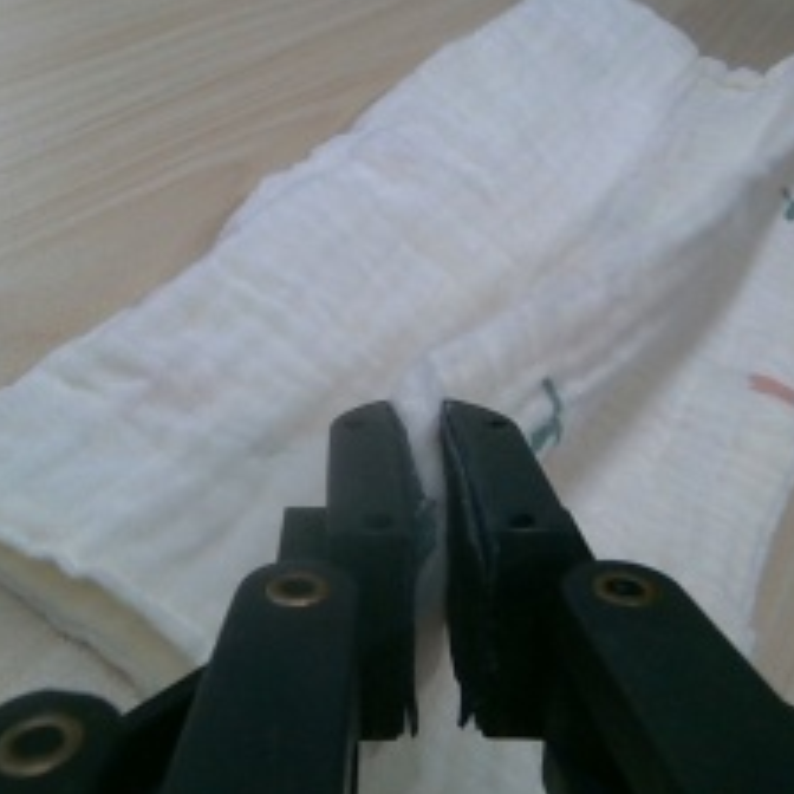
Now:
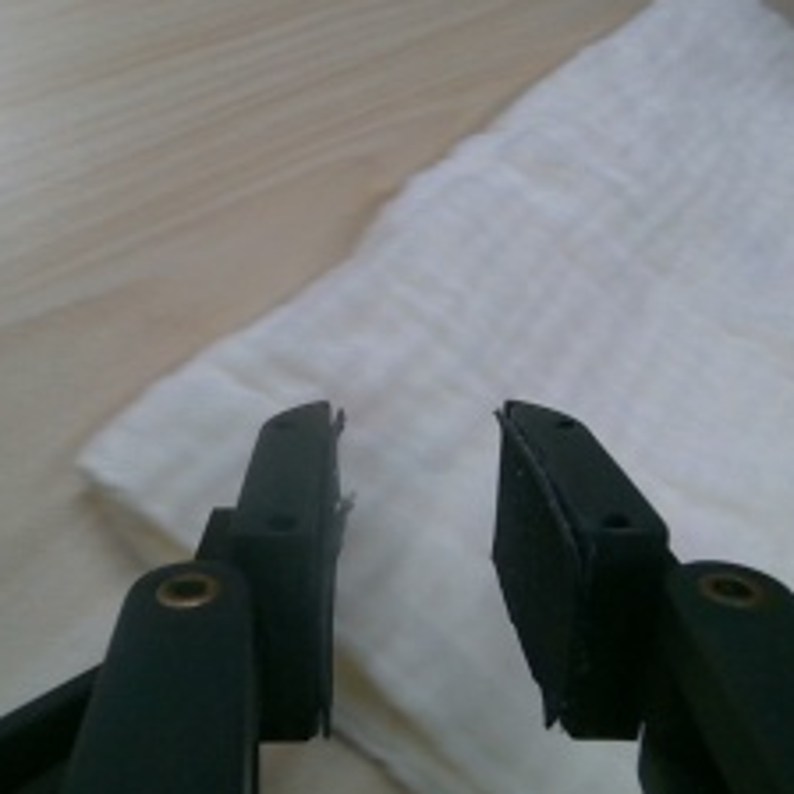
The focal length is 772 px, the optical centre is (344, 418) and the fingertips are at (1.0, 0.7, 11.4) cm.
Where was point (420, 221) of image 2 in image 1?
[262, 218]
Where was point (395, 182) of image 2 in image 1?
[251, 186]
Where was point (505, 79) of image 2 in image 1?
[377, 81]
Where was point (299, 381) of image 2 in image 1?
[127, 376]
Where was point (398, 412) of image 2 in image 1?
[228, 401]
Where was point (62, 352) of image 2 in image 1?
out of view
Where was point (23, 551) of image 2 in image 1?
out of view
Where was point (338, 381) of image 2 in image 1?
[166, 374]
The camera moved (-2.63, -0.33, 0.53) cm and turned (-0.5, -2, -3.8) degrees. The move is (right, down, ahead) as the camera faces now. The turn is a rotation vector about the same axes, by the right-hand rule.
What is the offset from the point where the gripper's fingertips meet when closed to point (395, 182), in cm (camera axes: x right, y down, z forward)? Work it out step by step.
In image 1: (251, 186)
Lens distortion: small
Without the rotation = (251, 186) rotated by (0.5, 2, 3.8) degrees = (294, 175)
Shift in x = 294 - 395 = -101 px
Pixels from centre = 294 - 344 = -50 px
Depth = (focal length * move right - pixels from centre * move ahead) / shift = (772 * (-2.63) - (-50) * 0.53) / (-101) = (-2030.36 - (-26.5)) / (-101) = -2003.86 / (-101) = 19.8 cm
Right of the camera = (x - centre x) * depth / focal length = (395 - 344) * 19.8 / 772 = 1.3 cm
Down from the camera = (y - centre y) * depth / focal length = (182 - 418) * 19.8 / 772 = -6.1 cm
Offset = (right, down, depth) - fingertips = (1.3, -6.1, 19.8) - (1.0, 0.7, 11.4) = (0.3, -6.8, 8.4) cm
Between the fingers? no
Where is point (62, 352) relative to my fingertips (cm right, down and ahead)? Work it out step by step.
In image 1: out of view, so can't triangulate
Depth by eye ≈ 15.2 cm
Right of the camera = (x - centre x) * depth / focal length = (62 - 344) * 15.2 / 772 = -5.6 cm
Down from the camera = (y - centre y) * depth / focal length = (352 - 418) * 15.2 / 772 = -1.3 cm
Offset = (right, down, depth) - fingertips = (-5.6, -1.3, 15.2) - (1.0, 0.7, 11.4) = (-6.6, -2.0, 3.8) cm
Between the fingers? no
